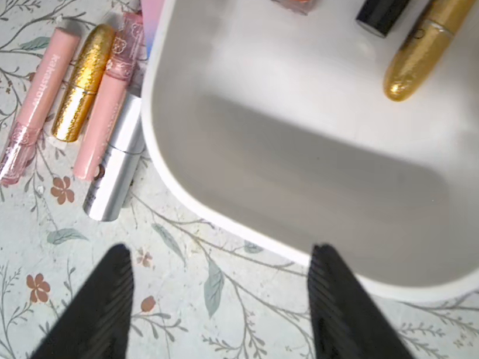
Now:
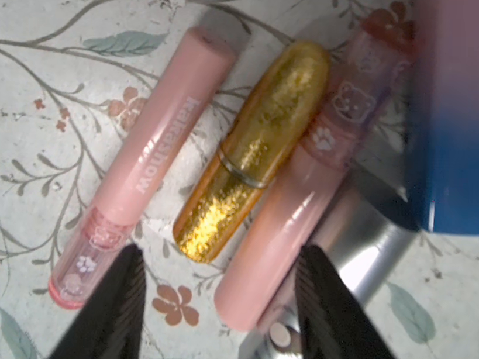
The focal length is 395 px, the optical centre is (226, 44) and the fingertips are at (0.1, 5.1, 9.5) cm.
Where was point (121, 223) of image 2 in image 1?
[29, 128]
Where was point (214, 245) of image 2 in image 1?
[70, 131]
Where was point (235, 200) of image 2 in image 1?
[77, 102]
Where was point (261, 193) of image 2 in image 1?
[91, 99]
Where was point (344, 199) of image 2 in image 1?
[123, 93]
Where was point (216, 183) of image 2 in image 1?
[71, 98]
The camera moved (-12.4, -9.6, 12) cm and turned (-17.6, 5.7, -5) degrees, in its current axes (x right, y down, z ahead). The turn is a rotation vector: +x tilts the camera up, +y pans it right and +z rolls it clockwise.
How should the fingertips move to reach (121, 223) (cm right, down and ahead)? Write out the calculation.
Same point in image 1: (29, 128)
Lens distortion: small
Corrected for the turn = (29, 128) rotated by (17.6, -5.7, 5) degrees = (-22, -13)
Shift in y = -13 - 223 = -236 px
Pixels from centre = -13 - 44 = -57 px
Depth = (focal length × move down - pixels from centre × move ahead) / shift = (395 × (-9.6) - (-57) × 12) / (-236) = (-3792 - (-684)) / (-236) = -3108 / (-236) = 13.2 cm
Right of the camera ≈ -3.5 cm
Down from the camera ≈ 5.6 cm
From the fingertips = (right, down, depth) - fingertips = (-3.5, 5.6, 13.2) - (0.1, 5.1, 9.5) = (-3.6, 0.5, 3.7) cm
Is that point where the fingertips would close? no
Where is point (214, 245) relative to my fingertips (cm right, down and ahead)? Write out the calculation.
Same point in image 1: (70, 131)
Lens distortion: small
Corrected for the turn = (70, 131) rotated by (17.6, -5.7, 5) degrees = (23, -7)
Shift in y = -7 - 245 = -252 px
Pixels from centre = -7 - 44 = -51 px
Depth = (focal length × move down - pixels from centre × move ahead) / shift = (395 × (-9.6) - (-51) × 12) / (-252) = (-3792 - (-612)) / (-252) = -3180 / (-252) = 12.6 cm
Right of the camera ≈ -0.4 cm
Down from the camera ≈ 6.0 cm
From the fingertips = (right, down, depth) - fingertips = (-0.4, 6.0, 12.6) - (0.1, 5.1, 9.5) = (-0.5, 0.9, 3.1) cm
Is that point where the fingertips would close? no
